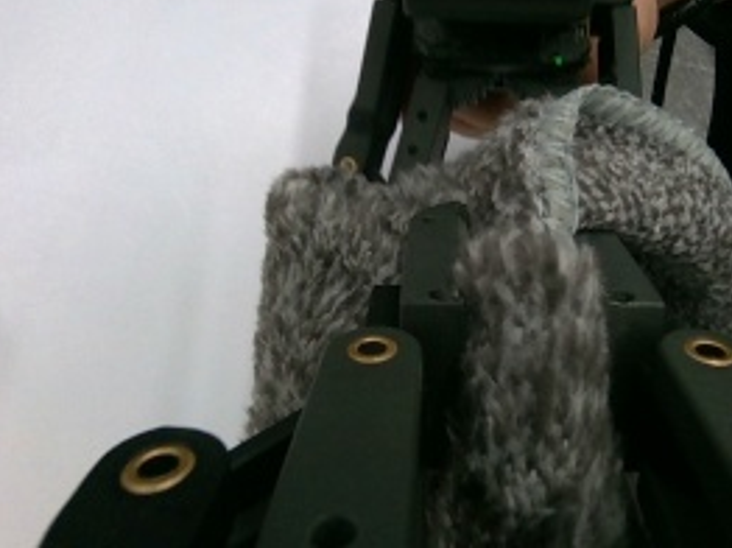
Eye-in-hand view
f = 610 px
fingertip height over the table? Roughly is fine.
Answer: 16 centimeters
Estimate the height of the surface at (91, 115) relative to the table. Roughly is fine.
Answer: 0 centimeters
